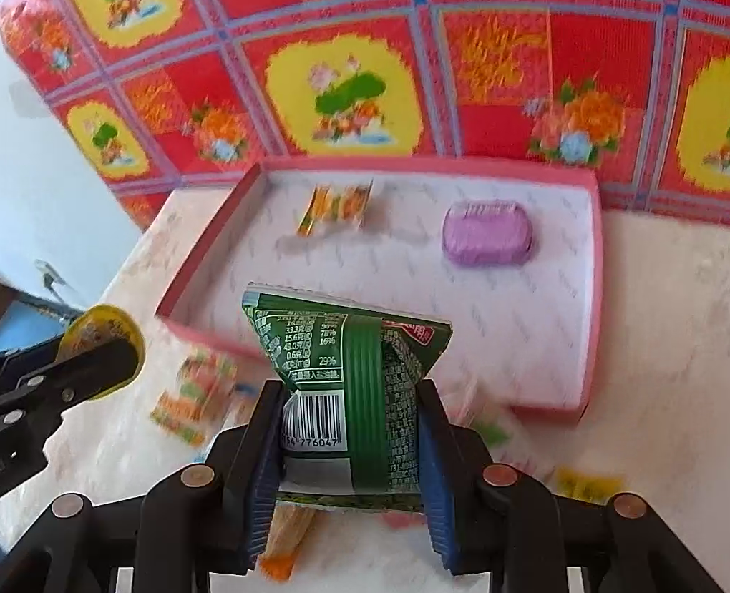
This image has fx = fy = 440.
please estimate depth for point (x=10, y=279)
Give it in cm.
Approximately 122.7 centimeters.

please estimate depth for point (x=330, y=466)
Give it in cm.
Approximately 9.7 centimeters.

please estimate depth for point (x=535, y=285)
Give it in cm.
Approximately 26.1 centimeters.

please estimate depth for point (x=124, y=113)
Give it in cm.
Approximately 35.6 centimeters.

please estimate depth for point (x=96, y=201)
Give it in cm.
Approximately 55.4 centimeters.

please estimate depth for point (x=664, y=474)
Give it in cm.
Approximately 17.5 centimeters.

